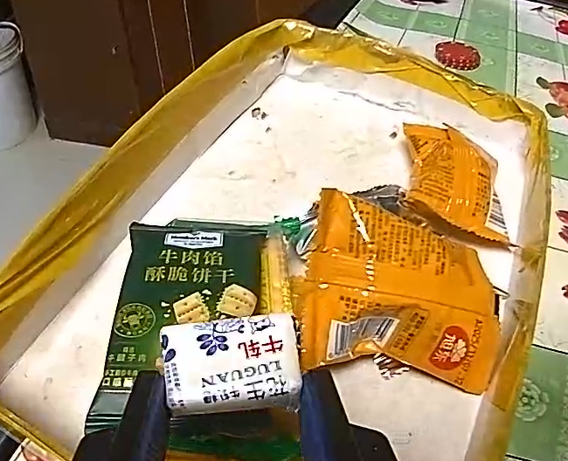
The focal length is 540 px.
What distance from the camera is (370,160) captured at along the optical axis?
1.010ft

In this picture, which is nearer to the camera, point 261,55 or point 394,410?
point 394,410

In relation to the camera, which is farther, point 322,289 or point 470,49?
point 470,49

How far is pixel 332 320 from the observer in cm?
19.2

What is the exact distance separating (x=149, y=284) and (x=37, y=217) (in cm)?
142.1

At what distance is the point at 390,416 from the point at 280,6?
4.266ft

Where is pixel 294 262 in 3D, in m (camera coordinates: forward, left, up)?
(0.209, -0.004, -0.012)

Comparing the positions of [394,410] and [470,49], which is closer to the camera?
[394,410]

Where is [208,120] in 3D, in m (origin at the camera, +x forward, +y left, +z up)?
(0.296, 0.042, 0.061)

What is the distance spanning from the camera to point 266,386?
0.11 m

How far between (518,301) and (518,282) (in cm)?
1.7

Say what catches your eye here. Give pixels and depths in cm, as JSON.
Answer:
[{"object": "green cracker pack", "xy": [185, 285], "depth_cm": 17.5}, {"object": "yellow-rimmed tray", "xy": [74, 216], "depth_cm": 21.2}, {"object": "small white snack packet", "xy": [233, 361], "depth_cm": 11.6}]

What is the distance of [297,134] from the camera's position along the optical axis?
31.9cm

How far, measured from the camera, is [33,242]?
195mm

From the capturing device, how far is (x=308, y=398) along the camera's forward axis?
0.11 meters

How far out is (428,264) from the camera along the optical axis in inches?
7.66

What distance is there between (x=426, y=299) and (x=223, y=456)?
90 mm

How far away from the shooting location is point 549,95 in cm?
39.0
